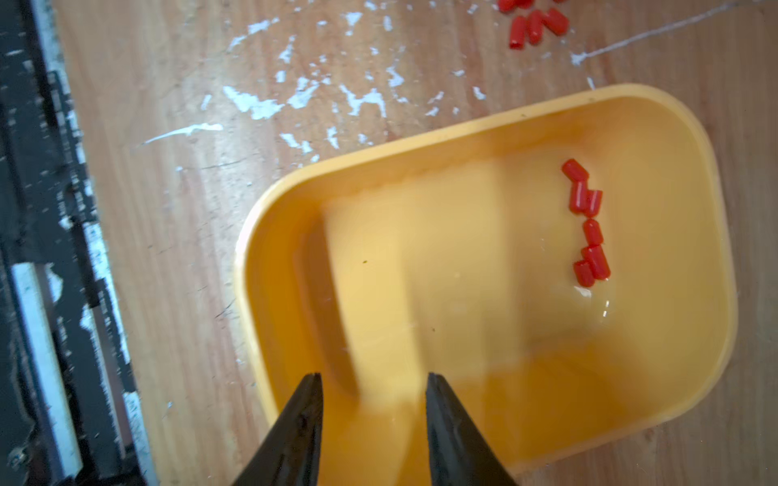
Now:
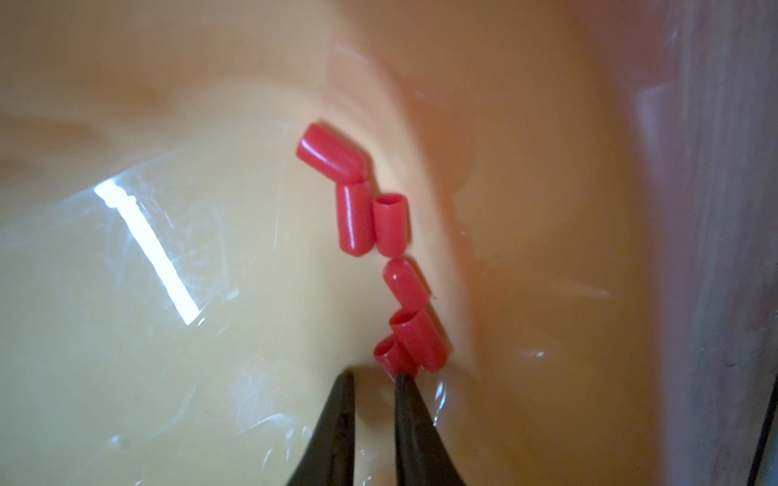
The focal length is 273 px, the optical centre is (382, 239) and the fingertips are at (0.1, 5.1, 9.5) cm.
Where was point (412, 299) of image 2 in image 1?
[600, 242]
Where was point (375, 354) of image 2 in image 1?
[577, 268]
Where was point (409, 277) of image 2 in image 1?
[596, 229]
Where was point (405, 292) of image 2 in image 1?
[597, 238]
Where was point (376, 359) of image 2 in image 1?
[573, 270]
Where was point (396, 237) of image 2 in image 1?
[597, 212]
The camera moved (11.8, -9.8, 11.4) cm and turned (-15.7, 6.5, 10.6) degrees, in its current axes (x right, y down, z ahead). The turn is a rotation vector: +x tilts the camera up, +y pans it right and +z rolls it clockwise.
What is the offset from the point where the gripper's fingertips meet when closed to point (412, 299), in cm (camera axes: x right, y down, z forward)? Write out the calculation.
Same point in image 1: (600, 242)
Lens distortion: small
With the camera's turn undone = (600, 242) rotated by (15.7, -6.5, -10.6) degrees = (553, 132)
Shift in y = 132 - 299 = -167 px
Pixels from centre = 132 - 239 = -107 px
Depth = (focal length × move down - pixels from centre × move ahead) / shift = (273 × (-9.8) - (-107) × 11.4) / (-167) = (-2675.4 - (-1219.8)) / (-167) = -1455.6 / (-167) = 8.7 cm
Right of the camera = (x - centre x) × depth / focal length = (412 - 382) × 8.7 / 273 = 1.0 cm
Down from the camera = (y - centre y) × depth / focal length = (299 - 239) × 8.7 / 273 = 1.9 cm
From the fingertips = (right, down, depth) - fingertips = (1.0, 1.9, 8.7) - (0.1, 5.1, 9.5) = (0.9, -3.2, -0.8) cm
If I closed now, would that point be between the fingertips? no
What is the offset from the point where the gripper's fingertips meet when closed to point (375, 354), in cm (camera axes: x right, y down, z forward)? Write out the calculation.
Same point in image 1: (577, 268)
Lens distortion: small
With the camera's turn undone = (577, 268) rotated by (15.7, -6.5, -10.6) degrees = (533, 161)
Shift in y = 161 - 354 = -193 px
Pixels from centre = 161 - 239 = -78 px
Depth = (focal length × move down - pixels from centre × move ahead) / shift = (273 × (-9.8) - (-78) × 11.4) / (-193) = (-2675.4 - (-889.2)) / (-193) = -1786.2 / (-193) = 9.3 cm
Right of the camera ≈ -0.2 cm
Down from the camera ≈ 3.6 cm
From the fingertips = (right, down, depth) - fingertips = (-0.2, 3.6, 9.3) - (0.1, 5.1, 9.5) = (-0.3, -1.5, -0.2) cm
If I closed now, would that point be between the fingertips? maybe
